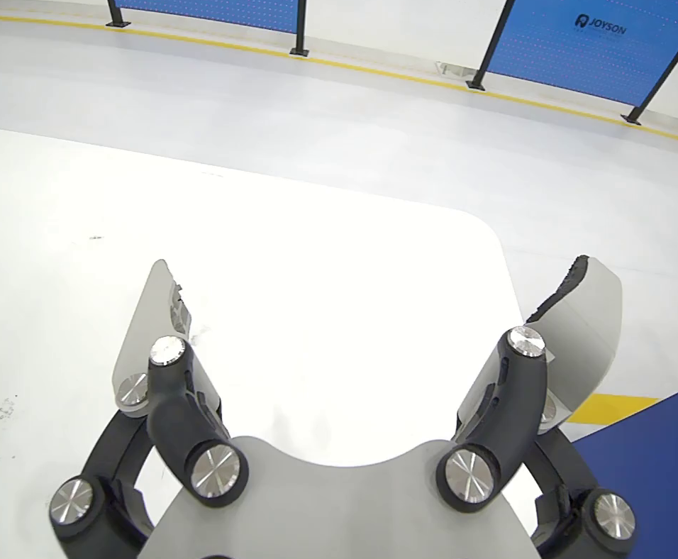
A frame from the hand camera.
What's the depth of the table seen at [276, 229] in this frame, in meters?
Estimated at 0.376 m.
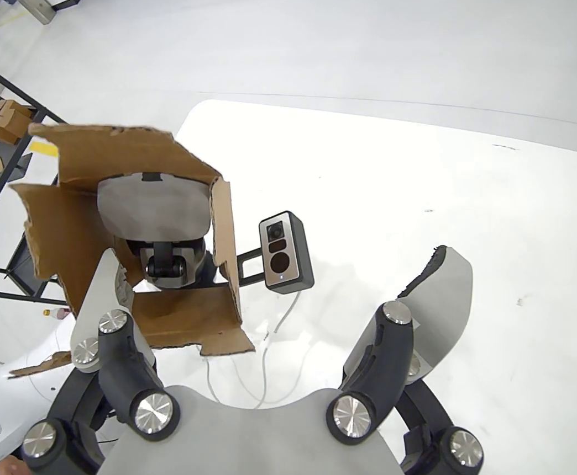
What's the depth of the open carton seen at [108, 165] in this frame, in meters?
Estimated at 0.113 m.
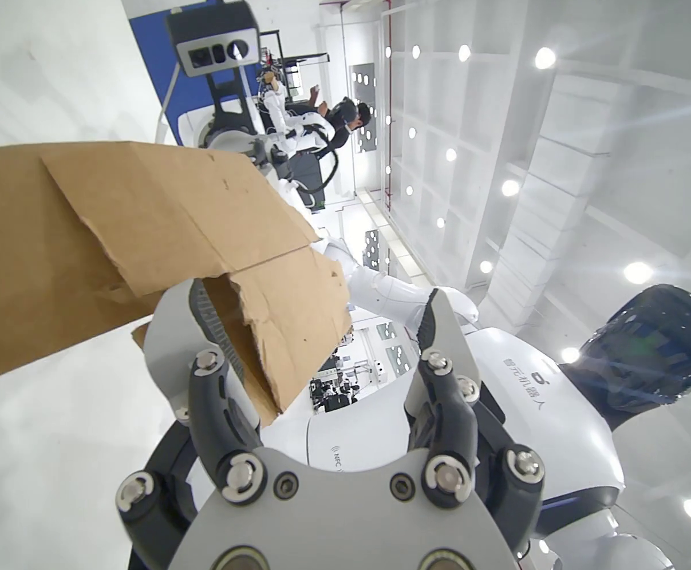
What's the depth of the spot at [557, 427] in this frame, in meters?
Estimated at 0.319 m.
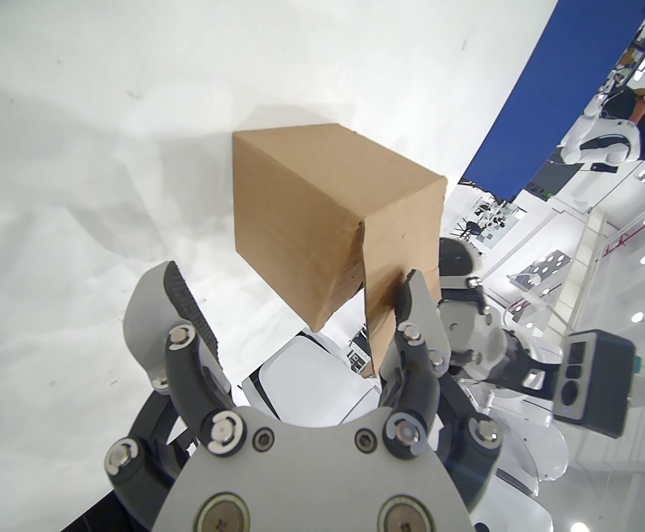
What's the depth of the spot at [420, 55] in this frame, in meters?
Estimated at 0.171 m.
